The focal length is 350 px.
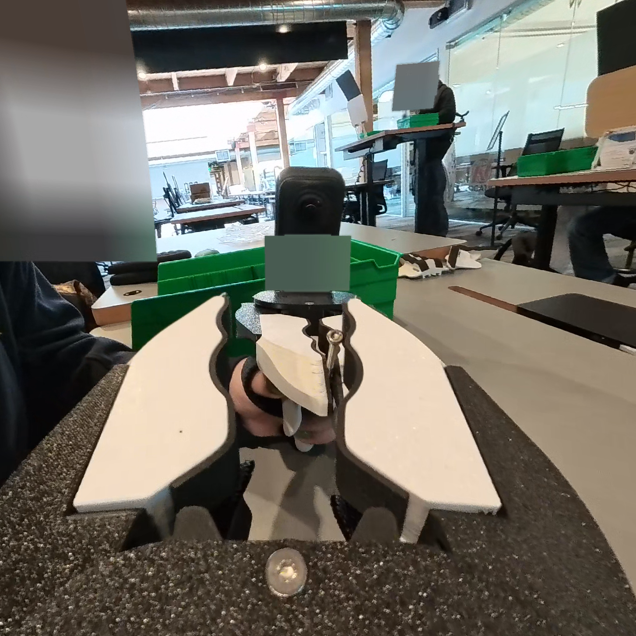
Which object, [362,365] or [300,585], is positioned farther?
[362,365]

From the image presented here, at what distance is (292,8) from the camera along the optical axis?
13.432 ft

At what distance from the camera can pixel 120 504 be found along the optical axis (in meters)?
0.06

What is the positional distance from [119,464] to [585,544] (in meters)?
0.08

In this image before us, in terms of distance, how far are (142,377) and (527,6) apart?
5996 mm

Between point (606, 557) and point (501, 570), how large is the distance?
1.7cm

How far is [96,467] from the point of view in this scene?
62 millimetres

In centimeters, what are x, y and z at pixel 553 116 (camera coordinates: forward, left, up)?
(427.4, -258.5, 222.4)

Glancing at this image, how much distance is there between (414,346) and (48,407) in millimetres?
292

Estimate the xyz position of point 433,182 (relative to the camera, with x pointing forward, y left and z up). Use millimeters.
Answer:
(3369, -1030, 1222)

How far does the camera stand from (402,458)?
0.07m

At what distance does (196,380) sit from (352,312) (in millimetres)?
54

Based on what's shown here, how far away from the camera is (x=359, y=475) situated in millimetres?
69

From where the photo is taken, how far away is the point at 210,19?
3.92 m

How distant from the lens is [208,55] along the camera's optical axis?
14.657 ft

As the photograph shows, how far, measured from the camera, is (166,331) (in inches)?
3.97

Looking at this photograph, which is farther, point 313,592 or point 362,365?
point 362,365

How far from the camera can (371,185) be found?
416.2cm

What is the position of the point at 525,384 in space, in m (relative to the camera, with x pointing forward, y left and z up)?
(0.328, -0.180, -0.060)

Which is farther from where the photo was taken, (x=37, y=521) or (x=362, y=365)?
(x=362, y=365)
